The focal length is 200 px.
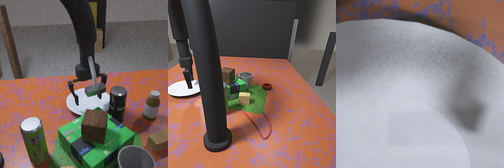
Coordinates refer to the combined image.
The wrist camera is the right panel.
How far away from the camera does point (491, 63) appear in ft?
0.307

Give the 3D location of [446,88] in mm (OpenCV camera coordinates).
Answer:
(14, 2, 108)

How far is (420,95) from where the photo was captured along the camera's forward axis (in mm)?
113

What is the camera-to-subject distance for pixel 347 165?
0.122m

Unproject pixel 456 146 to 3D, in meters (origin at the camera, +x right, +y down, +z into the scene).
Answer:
(0.021, 0.037, 0.122)

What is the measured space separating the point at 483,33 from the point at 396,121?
6.9cm

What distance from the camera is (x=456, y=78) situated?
0.103 metres

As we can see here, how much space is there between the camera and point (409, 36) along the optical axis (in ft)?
0.298

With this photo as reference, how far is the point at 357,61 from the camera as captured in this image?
0.325 feet

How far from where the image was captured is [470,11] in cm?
11.0

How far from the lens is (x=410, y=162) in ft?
0.403
